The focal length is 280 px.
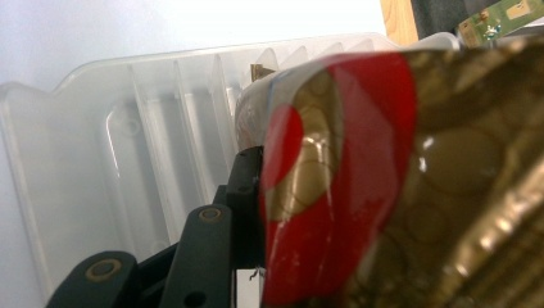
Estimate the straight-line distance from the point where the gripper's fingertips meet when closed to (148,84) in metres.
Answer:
0.132

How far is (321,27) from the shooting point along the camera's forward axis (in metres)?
0.253

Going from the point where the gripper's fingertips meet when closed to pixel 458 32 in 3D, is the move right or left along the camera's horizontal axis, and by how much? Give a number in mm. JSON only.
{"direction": "right", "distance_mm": 720}

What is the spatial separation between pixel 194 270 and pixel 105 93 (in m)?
0.172

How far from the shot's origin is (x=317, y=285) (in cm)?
6.2

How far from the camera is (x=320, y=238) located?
0.063 m

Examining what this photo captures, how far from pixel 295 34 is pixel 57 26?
17.7 cm

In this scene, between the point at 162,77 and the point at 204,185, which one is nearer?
the point at 162,77

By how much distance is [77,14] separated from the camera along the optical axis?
0.634 feet

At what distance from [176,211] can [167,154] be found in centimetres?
4.2

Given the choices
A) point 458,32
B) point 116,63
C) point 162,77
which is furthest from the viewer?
point 458,32

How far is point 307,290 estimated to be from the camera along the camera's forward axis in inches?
2.43

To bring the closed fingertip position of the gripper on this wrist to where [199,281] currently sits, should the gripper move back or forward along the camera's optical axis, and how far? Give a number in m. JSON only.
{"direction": "back", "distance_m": 0.054}

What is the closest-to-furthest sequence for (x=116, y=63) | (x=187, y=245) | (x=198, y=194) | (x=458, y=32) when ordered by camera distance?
(x=187, y=245) < (x=116, y=63) < (x=198, y=194) < (x=458, y=32)

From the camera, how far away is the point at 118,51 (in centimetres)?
20.0

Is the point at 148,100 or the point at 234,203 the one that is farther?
the point at 148,100

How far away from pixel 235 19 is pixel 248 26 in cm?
1.1

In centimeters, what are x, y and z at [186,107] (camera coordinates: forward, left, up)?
(20.7, 6.3, 3.4)

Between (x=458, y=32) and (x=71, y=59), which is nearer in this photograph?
(x=71, y=59)

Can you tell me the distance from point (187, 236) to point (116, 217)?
15.0cm

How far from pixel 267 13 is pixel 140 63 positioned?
0.123m

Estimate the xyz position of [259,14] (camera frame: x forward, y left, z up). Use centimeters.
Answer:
(23.5, 1.0, 11.7)

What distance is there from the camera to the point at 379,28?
0.273 m

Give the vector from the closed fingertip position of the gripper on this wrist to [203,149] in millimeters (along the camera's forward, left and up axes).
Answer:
(98, 60, 10)

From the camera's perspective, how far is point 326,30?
0.834 ft

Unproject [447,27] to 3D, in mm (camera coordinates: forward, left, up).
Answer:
(1115, -708, 508)

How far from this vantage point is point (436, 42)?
17.2cm
